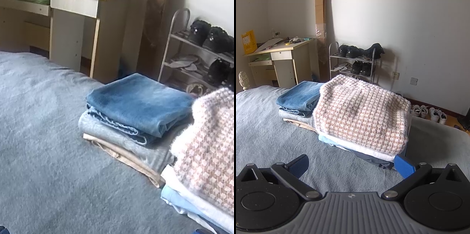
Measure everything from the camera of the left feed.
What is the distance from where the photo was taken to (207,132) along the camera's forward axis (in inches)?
17.47

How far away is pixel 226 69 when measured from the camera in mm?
1316

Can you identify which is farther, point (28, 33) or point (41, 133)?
point (28, 33)

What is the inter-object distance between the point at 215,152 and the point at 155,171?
0.155 m

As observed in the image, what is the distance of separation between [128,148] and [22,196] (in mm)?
226

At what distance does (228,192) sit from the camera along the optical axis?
399mm

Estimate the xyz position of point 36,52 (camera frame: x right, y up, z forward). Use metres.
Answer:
(-0.533, 0.451, 1.827)

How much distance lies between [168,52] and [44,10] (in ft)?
2.207

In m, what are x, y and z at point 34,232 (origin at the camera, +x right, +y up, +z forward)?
(-0.137, -0.188, 0.424)

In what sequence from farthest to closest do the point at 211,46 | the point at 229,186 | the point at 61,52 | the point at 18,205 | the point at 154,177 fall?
the point at 61,52 → the point at 211,46 → the point at 154,177 → the point at 18,205 → the point at 229,186

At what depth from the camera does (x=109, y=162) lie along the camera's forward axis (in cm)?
58.8

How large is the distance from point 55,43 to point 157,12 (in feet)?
1.852

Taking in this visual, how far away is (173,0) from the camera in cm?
143.7

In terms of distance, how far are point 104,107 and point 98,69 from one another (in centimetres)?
90.2

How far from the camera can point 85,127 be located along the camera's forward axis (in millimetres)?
620

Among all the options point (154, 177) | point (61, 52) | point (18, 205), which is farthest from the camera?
point (61, 52)

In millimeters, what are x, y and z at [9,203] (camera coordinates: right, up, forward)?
(-191, -150, 459)

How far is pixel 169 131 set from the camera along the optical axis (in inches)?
21.35

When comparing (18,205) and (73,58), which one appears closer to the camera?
(18,205)

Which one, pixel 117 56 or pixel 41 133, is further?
pixel 117 56

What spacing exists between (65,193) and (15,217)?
10.6 cm

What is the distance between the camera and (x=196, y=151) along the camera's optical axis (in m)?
0.429

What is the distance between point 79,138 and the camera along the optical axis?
63.2 centimetres
